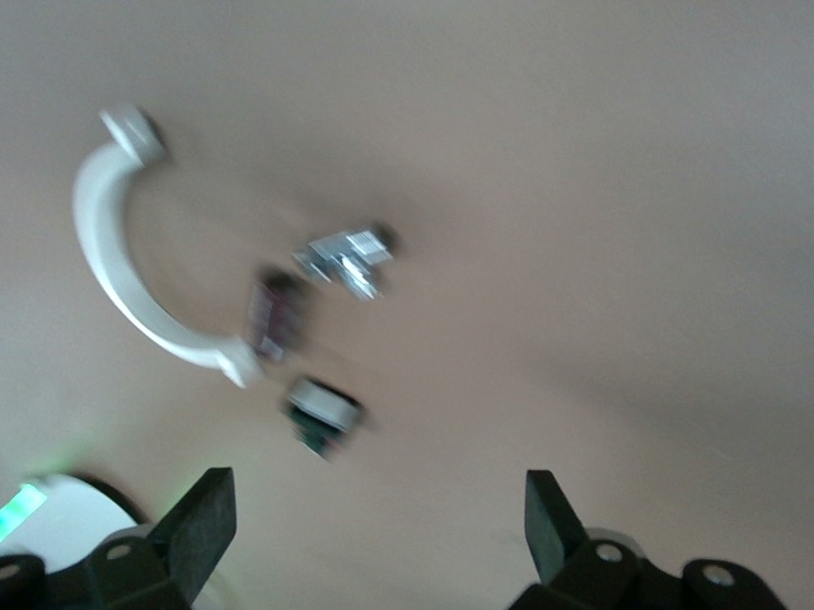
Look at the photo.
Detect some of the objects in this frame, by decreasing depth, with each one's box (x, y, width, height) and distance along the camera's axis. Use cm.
1. white curved plastic handle: [74, 104, 189, 284], 34.0 cm
2. silver metal connector: [294, 225, 99, 75], 30.0 cm

